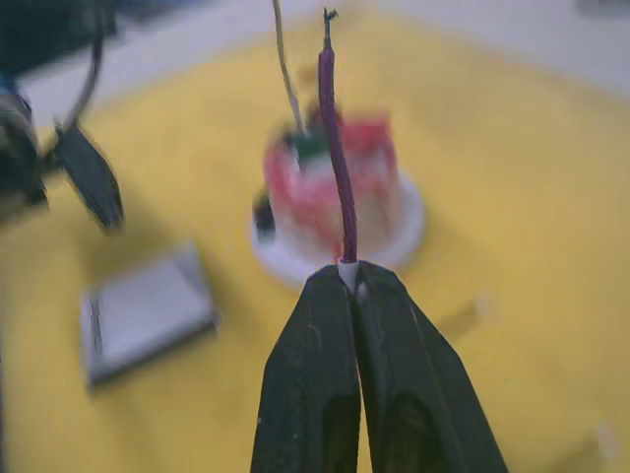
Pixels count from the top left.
<question>When you look at this picture and think about how far things are from the camera, which would you say is nearer, the spot at pixel (x=68, y=133) or the spot at pixel (x=267, y=374)?</question>
<answer>The spot at pixel (x=267, y=374).</answer>
<question>Which is nearer in depth, the spot at pixel (x=420, y=258) or the spot at pixel (x=293, y=371)?</question>
<answer>The spot at pixel (x=293, y=371).</answer>
<question>How much distance separates the camera from the spot at pixel (x=94, y=337), in centimeters?</question>
<answer>25.3 cm.</answer>
<question>Of the spot at pixel (x=209, y=300) and the spot at pixel (x=320, y=361), which has the smaller depth?</question>
<answer>The spot at pixel (x=320, y=361).</answer>
<question>What distance separates the spot at pixel (x=420, y=258) from the spot at pixel (x=267, y=374), in centimeters?</question>
<answer>19.8 cm.</answer>
<question>Distance from the spot at pixel (x=320, y=361) to the spot at pixel (x=94, y=337), in centimeters?</question>
<answer>24.1 cm.</answer>
